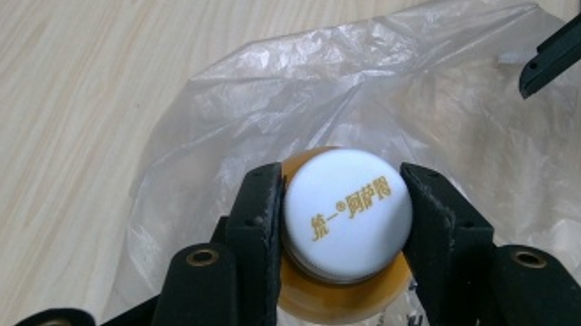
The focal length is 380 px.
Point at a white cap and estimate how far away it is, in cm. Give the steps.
Location: (347, 201)
Opposite edges: (347, 150), (347, 282)
Span in pixels = 282 − 150 = 132 px
Actual span ≈ 3.1 cm
Depth = focal length × actual span / span in pixels = 380 × 3.1 / 132 = 8.9 cm
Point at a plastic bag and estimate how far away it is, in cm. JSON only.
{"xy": [391, 87], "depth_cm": 27.4}
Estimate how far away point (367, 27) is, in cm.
27.3
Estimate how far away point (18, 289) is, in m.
0.235
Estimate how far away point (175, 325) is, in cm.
5.3
